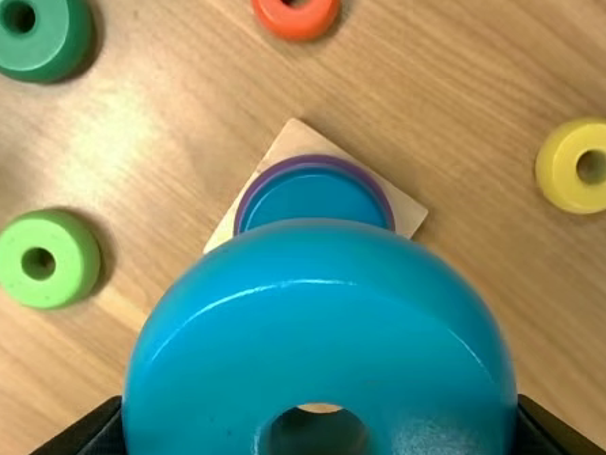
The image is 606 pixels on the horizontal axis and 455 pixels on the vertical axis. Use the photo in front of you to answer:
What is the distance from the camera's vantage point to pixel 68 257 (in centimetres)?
27.4

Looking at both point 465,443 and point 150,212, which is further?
point 150,212

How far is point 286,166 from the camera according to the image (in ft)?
0.797

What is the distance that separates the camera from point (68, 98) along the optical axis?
28.1 centimetres

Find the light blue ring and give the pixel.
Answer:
(319, 265)

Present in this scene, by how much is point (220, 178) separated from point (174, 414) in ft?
0.703

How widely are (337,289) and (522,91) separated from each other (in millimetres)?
242

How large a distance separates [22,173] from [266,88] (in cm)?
14.0

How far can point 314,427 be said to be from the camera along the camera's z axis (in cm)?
9.4

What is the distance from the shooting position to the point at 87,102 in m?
0.281

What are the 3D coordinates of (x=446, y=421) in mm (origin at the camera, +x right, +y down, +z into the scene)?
(21, 29, 78)

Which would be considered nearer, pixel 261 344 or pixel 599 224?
pixel 261 344

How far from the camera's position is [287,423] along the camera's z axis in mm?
93

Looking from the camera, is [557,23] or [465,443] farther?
[557,23]

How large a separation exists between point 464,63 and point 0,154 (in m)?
0.251

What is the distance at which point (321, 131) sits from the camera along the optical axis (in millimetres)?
279

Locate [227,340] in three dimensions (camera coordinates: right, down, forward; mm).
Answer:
(-11, 16, 74)

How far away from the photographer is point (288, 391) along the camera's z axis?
0.076 m
